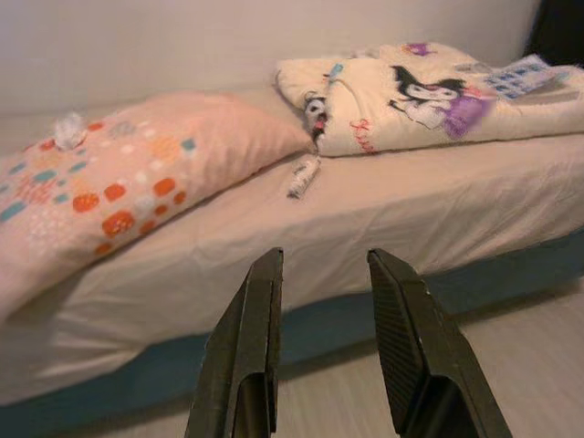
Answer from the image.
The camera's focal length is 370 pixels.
<question>Tell me how far into the scene point column 441, row 60 sits, measured from the camera.
Options: 173.0 centimeters | 77.9 centimeters | 116.1 centimeters</question>
<answer>116.1 centimeters</answer>
<question>How much is the distance from point column 332, row 258 to point column 441, row 60?
Options: 260.4 centimeters | 122.9 centimeters | 84.4 centimeters | 178.9 centimeters</question>
<answer>84.4 centimeters</answer>
<question>Guess how far point column 200, row 158 is from the lens.
Options: 38.9 centimeters | 67.6 centimeters | 117.3 centimeters</question>
<answer>67.6 centimeters</answer>
